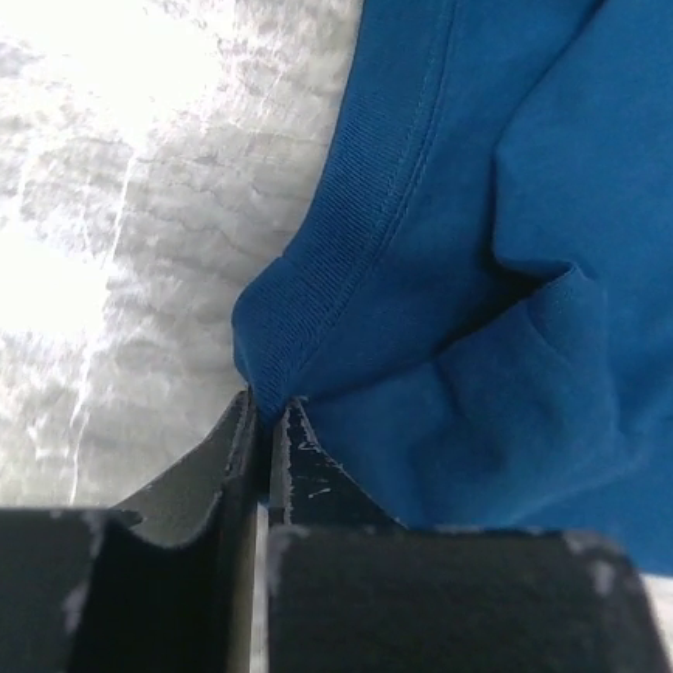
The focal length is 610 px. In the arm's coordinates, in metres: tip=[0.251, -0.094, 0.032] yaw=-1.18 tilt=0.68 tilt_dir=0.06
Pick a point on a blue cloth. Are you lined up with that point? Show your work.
Blue cloth: pixel (523, 309)
Where the gripper would land if lowered vertically: (257, 385)
Error right in the image ≈ 0.071 m
Error up in the image ≈ 0.022 m
Image right, in the arm's axes = (cos(yaw), sin(yaw)) = (cos(-1.18), sin(-1.18)) = (0.381, -0.925)
Image up, in the arm's axes = (-sin(yaw), cos(yaw)) = (0.925, 0.381)
Move = error right × image right + error up × image up = 0.071 × (0.381, -0.925) + 0.022 × (0.925, 0.381) = (0.047, -0.057) m
Goal = tip + move = (0.251, -0.094) + (0.047, -0.057) = (0.298, -0.151) m
Length of the move = √(0.047² + (-0.057)²) = 0.074 m
Lined up (within 0.02 m)? 0.074 ≥ 0.02, so no
